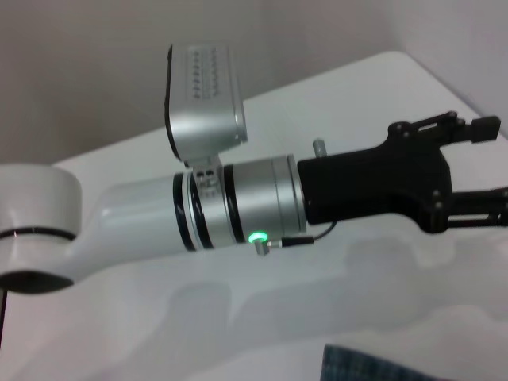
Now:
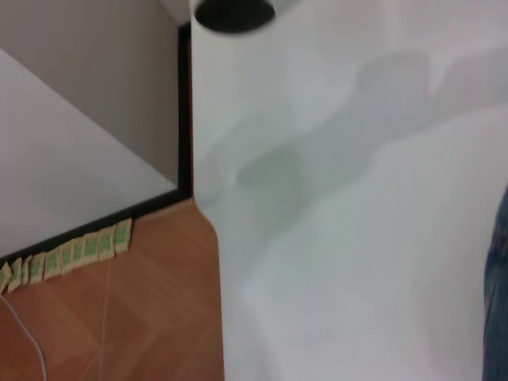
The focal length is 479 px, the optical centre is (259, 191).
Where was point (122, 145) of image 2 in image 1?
out of view
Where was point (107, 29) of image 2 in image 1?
out of view
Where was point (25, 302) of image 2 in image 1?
out of view
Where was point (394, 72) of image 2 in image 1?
[205, 307]
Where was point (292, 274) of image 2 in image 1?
out of view
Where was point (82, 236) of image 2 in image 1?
out of view
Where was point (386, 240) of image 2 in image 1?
out of view
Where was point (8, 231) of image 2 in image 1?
out of view
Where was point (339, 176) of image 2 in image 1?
out of view
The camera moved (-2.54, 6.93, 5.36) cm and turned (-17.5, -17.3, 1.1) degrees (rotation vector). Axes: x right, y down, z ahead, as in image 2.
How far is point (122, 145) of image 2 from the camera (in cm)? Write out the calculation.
In image 1: out of view, so can't triangulate
Depth ≈ 132.1 cm
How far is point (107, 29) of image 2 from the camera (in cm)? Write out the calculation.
In image 1: out of view, so can't triangulate
Depth ≈ 139.0 cm
